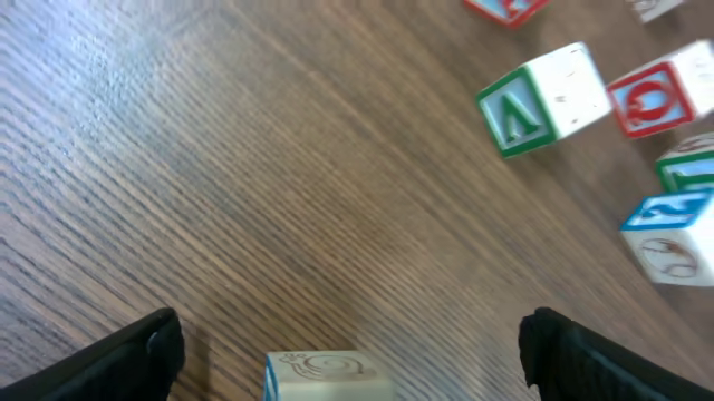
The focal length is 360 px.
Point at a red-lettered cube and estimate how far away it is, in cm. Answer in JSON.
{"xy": [658, 95], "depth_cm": 16.1}
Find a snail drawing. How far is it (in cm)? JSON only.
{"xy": [329, 377], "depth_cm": 9.3}
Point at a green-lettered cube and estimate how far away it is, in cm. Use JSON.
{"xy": [544, 99], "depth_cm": 12.5}
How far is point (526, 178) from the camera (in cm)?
15.6
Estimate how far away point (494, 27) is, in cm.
16.3
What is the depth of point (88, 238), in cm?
10.1
